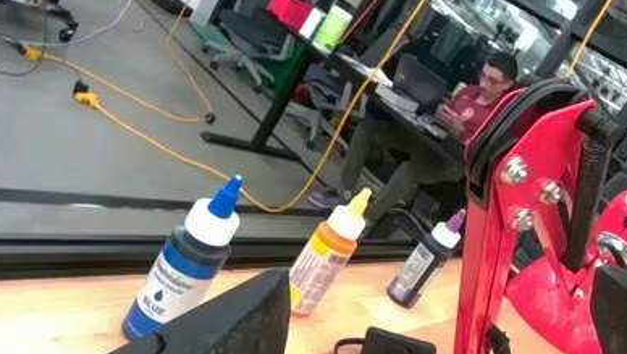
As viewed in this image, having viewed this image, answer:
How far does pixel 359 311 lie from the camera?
0.50 metres

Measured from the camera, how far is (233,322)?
8.1 cm

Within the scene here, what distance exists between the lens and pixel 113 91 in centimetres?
287.4

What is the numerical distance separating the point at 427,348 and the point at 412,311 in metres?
0.14

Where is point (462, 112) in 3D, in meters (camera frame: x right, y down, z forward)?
(0.682, -0.294, 2.324)

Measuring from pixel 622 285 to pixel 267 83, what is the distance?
3.51 m

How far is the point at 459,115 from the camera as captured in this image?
2.26 m

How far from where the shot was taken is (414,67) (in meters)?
2.33

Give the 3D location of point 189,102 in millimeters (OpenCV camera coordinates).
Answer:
(-711, -434, 3225)

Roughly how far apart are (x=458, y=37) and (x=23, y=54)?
238.8 cm

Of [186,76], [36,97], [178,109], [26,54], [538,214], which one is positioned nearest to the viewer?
[538,214]

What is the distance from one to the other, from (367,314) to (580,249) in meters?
0.29

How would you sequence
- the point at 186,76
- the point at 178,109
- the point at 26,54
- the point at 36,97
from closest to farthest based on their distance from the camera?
the point at 36,97
the point at 26,54
the point at 178,109
the point at 186,76

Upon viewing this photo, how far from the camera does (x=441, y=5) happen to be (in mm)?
3351

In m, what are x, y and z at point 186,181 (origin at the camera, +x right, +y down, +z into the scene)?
(-0.561, 0.025, 2.462)

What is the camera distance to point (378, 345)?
41.3cm

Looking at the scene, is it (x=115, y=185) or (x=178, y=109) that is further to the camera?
(x=178, y=109)

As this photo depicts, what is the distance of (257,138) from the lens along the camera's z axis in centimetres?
298.2

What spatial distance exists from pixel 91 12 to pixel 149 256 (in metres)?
3.50

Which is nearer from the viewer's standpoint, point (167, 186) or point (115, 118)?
point (167, 186)

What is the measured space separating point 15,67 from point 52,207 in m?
1.07

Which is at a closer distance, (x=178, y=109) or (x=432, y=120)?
(x=432, y=120)

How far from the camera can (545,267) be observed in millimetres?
404
